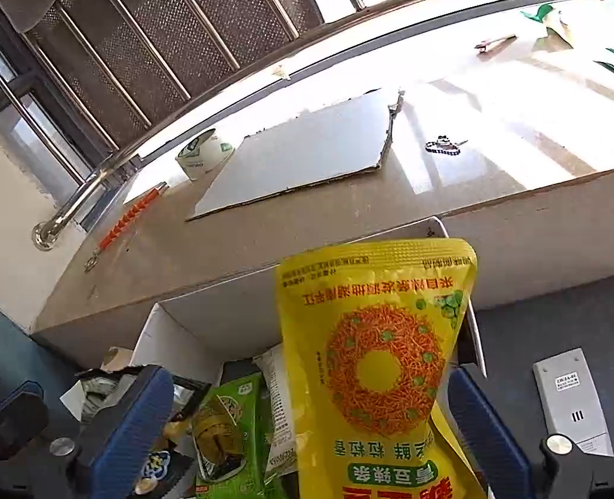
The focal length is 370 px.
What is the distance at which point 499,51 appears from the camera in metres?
0.41

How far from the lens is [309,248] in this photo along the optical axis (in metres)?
0.30

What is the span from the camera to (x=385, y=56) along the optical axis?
593 mm

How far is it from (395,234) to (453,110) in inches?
7.11

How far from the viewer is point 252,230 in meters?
0.37

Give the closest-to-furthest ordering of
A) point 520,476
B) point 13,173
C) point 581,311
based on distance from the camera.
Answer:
point 520,476, point 581,311, point 13,173

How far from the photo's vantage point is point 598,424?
0.17 m

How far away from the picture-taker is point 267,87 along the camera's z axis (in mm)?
711

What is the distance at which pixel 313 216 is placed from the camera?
0.33 meters

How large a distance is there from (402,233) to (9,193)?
2.624ft

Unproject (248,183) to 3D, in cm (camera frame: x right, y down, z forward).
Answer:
(-7.3, -8.2, 44.9)

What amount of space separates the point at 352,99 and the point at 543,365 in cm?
40.9

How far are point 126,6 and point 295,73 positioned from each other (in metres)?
0.38

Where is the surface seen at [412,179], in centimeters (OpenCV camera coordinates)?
(8.8, -5.9, 29.7)

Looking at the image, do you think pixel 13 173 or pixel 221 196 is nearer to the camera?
pixel 221 196

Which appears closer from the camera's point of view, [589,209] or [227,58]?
[589,209]

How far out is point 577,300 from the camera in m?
0.26

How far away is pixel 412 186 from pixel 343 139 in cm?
13.9

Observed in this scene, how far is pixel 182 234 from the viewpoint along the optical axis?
0.46 metres

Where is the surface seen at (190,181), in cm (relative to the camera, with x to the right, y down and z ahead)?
(-19.9, -11.7, 59.7)

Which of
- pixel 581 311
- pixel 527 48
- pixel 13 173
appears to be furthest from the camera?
pixel 13 173

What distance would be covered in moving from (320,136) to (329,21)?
29.4cm
